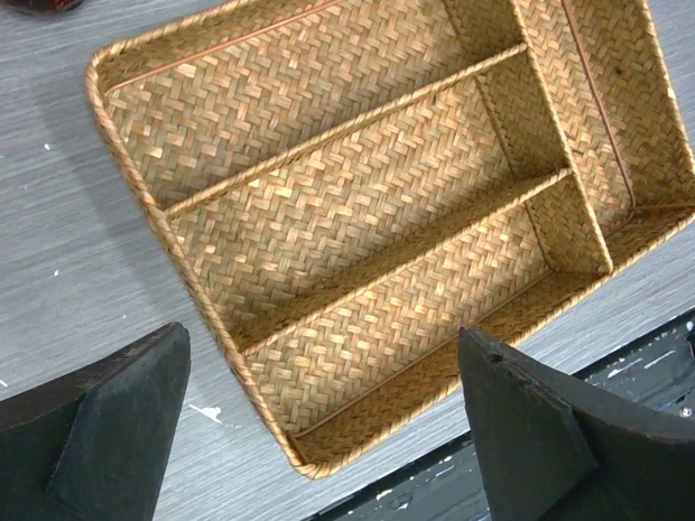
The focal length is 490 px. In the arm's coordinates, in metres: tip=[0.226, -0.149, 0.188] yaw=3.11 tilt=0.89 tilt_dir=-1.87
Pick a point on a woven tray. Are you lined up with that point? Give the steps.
Woven tray: pixel (385, 156)
Spot straight below the gripper: (243, 293)
Gap right in the image ≈ 0.098 m
Gap up in the image ≈ 0.094 m
Image right, in the arm's axes = (cos(yaw), sin(yaw)) = (cos(3.11), sin(3.11)) = (-1.000, 0.032)
Image up, in the arm's axes = (-sin(yaw), cos(yaw)) = (-0.032, -1.000)
Move = gap right * image right + gap up * image up = 0.098 * (-1.000, 0.032) + 0.094 * (-0.032, -1.000) = (-0.101, -0.091) m
Goal = tip + move = (0.226, -0.149) + (-0.101, -0.091) = (0.125, -0.240) m
Distance to move = sqrt((-0.101)^2 + (-0.091)^2) = 0.136 m
Lined up (within 0.02 m)? 0.136 >= 0.02, so no
